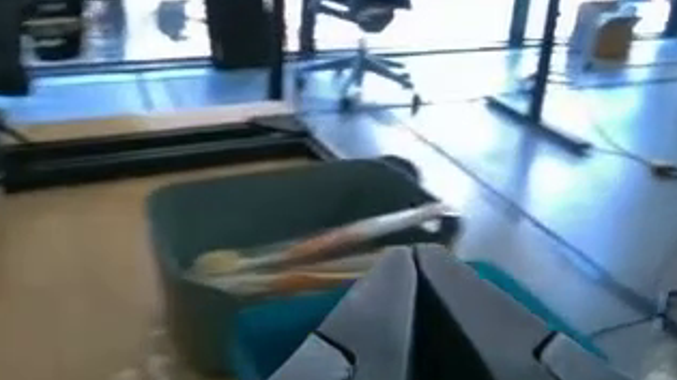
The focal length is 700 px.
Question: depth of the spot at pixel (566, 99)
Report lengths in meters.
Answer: 3.73 m

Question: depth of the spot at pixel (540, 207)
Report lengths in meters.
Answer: 2.57 m

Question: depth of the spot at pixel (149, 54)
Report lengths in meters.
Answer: 3.63 m

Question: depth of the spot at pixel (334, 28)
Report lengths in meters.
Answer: 3.72 m

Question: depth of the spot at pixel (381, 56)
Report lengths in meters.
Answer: 3.76 m

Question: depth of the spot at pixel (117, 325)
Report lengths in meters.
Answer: 0.49 m

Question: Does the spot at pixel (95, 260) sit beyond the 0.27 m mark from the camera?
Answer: yes

